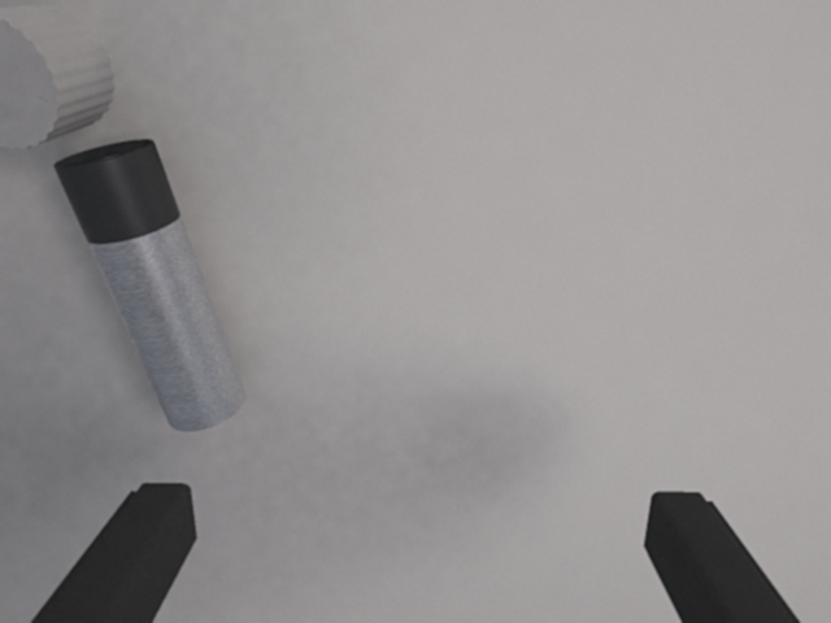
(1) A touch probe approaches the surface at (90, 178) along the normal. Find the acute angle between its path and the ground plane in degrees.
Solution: Roughly 81 deg.
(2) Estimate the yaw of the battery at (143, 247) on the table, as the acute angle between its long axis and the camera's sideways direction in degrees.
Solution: Roughly 80 deg.
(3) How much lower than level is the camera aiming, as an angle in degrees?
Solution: Roughly 60 deg.
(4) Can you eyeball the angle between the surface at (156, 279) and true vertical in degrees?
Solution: Roughly 55 deg.
